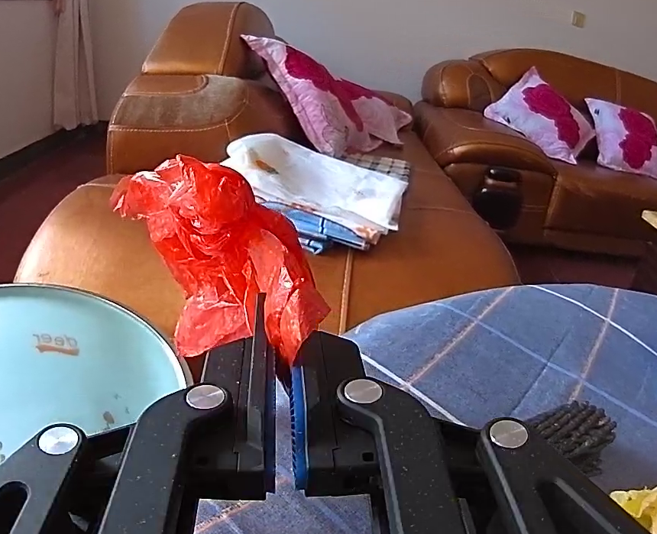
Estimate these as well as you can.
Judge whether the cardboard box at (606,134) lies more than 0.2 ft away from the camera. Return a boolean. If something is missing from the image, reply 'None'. None
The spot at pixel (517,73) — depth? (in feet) Roughly 7.0 ft from the viewpoint.
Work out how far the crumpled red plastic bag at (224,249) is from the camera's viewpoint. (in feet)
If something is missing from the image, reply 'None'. 0.4 ft, roughly.
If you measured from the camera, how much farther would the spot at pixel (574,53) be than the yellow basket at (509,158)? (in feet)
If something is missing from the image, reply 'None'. None
